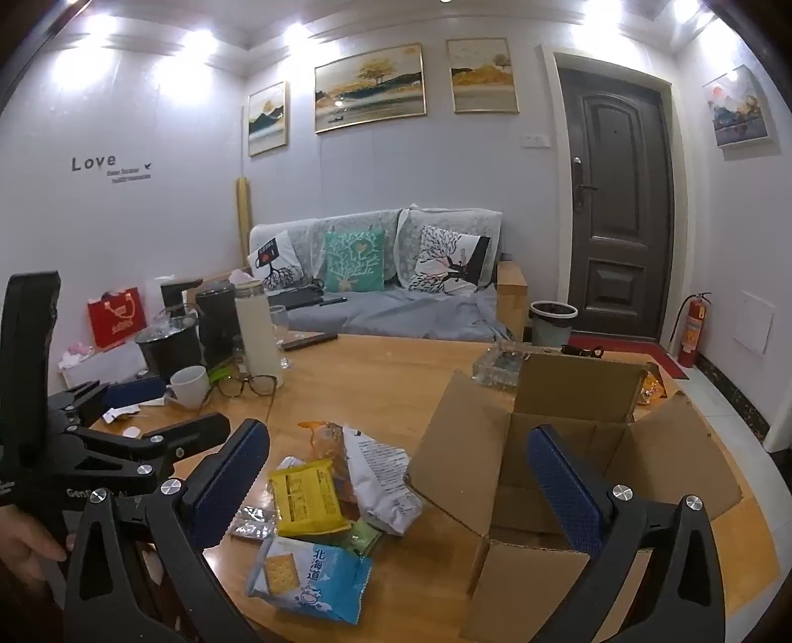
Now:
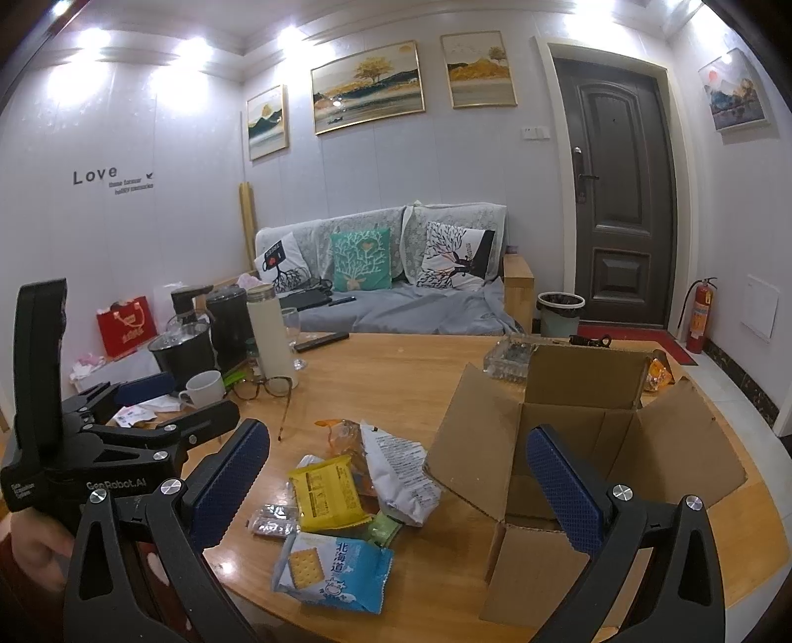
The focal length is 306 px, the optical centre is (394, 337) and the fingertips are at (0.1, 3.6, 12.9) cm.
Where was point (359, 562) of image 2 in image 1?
[337, 570]
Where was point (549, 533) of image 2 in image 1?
[535, 550]
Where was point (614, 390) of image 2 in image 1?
[607, 402]
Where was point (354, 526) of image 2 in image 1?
[333, 533]
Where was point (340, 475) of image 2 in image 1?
[320, 479]
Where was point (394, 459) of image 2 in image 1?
[376, 465]
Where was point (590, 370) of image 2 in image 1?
[582, 380]
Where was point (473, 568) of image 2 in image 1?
[456, 581]
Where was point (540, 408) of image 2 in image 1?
[530, 418]
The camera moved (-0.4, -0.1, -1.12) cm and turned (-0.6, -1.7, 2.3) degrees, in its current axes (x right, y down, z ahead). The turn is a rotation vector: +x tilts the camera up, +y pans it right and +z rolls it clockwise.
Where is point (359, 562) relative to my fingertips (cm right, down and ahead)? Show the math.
Match in image 1: (337, 570)
Lens distortion: too large to triangulate
Depth ≈ 21.4 cm
Right of the camera ≈ -3.1 cm
Down from the camera ≈ 19.8 cm
Offset = (right, down, depth) - fingertips = (-3.1, 19.8, 21.4) - (0.1, 3.6, 12.9) = (-3.2, 16.2, 8.5) cm
Between the fingers? no
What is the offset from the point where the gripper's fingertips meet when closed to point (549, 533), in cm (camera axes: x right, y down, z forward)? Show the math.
Match in image 1: (535, 550)
Lens distortion: too large to triangulate
Depth ≈ 14.8 cm
Right of the camera ≈ 10.0 cm
Down from the camera ≈ 12.6 cm
Offset = (right, down, depth) - fingertips = (10.0, 12.6, 14.8) - (0.1, 3.6, 12.9) = (9.9, 9.0, 1.9) cm
Between the fingers? no
